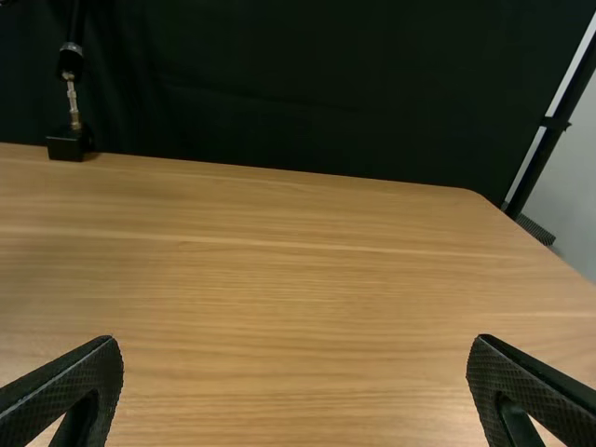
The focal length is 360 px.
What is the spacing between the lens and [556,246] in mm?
1615

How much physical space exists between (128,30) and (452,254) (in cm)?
59.9

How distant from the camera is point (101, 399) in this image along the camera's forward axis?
86 millimetres

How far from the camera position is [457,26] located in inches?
24.11

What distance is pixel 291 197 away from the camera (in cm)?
53.2

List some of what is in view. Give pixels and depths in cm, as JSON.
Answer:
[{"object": "dark curtain", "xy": [307, 84], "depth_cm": 64.1}]

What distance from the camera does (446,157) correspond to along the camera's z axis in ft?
2.40

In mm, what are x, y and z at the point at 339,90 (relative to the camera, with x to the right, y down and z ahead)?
(85, -243, 651)

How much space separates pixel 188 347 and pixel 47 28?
22.73 inches

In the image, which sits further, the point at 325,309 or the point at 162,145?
the point at 162,145

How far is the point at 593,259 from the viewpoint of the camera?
4.772ft

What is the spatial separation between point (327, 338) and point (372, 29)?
53.1 centimetres

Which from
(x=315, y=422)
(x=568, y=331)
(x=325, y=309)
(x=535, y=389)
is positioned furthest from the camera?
(x=568, y=331)

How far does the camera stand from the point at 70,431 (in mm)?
81

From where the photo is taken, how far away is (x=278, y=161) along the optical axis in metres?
0.71

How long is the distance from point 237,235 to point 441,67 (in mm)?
495

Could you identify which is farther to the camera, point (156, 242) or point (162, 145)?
point (162, 145)

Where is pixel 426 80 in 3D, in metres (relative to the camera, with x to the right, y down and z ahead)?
(0.245, -0.263, 0.654)
